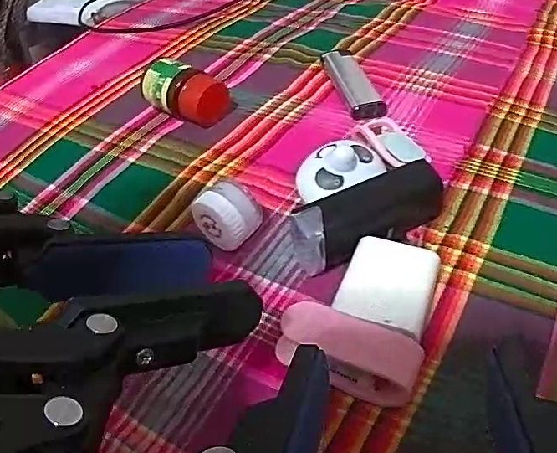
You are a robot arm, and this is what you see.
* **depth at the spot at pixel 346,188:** 8.3 in.
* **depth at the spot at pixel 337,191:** 8.9 in.
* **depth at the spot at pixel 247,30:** 16.3 in.
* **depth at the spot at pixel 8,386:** 3.3 in.
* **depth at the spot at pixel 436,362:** 6.9 in.
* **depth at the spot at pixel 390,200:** 8.1 in.
